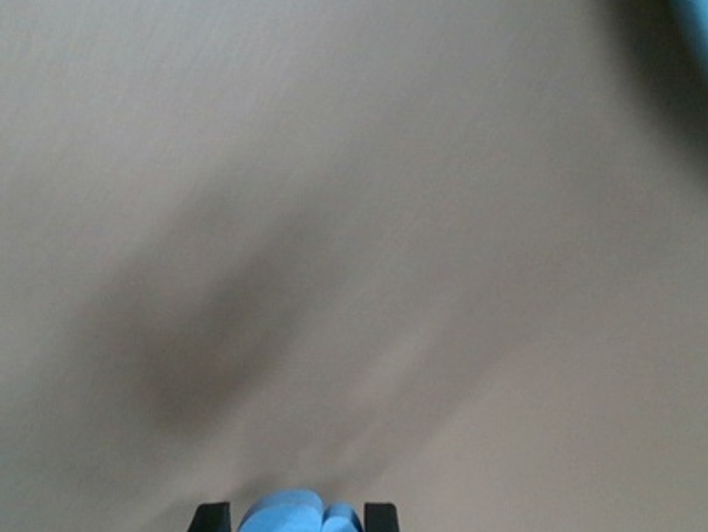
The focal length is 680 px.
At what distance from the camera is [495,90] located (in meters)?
0.170

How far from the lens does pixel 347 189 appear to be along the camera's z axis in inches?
6.43

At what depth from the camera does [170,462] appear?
0.163 m

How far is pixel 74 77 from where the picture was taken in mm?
140

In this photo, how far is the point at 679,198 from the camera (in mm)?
194

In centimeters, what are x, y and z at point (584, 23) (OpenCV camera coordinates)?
(5.8, -6.1, 17.4)

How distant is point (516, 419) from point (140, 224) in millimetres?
115

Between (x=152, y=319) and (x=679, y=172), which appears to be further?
(x=679, y=172)

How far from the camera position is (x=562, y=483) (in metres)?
0.202

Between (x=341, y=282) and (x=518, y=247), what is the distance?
4.9 centimetres

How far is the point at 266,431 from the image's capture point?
169mm

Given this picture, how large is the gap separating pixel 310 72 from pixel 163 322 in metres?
0.067

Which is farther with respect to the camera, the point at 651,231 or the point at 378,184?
the point at 651,231

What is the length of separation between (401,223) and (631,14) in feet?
0.266

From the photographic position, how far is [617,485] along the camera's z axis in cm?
20.9

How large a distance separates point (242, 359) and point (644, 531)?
0.480 ft

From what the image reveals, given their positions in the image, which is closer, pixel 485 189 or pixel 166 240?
pixel 166 240

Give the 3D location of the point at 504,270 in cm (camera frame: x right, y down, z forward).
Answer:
(4.0, 0.1, 18.1)

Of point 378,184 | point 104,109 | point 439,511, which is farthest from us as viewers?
point 439,511

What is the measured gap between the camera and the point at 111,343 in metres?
0.153

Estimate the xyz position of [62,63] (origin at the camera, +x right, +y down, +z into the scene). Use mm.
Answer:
(-60, -42, 139)

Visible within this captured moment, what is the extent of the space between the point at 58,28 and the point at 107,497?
0.107 m

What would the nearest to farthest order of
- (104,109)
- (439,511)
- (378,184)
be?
(104,109) → (378,184) → (439,511)
